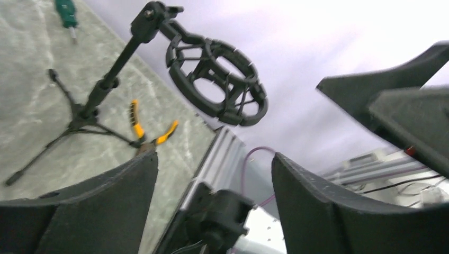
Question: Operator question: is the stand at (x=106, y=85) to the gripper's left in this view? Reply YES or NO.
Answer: YES

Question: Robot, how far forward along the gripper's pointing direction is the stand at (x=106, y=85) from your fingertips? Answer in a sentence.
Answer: In the pointing direction, the distance still to close between the jaws and the stand at (x=106, y=85) is 136 mm.

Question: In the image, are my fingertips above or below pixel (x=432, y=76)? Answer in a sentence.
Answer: The fingertips appear below pixel (x=432, y=76) in the image.

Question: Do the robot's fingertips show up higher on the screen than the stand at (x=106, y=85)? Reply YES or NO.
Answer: NO.

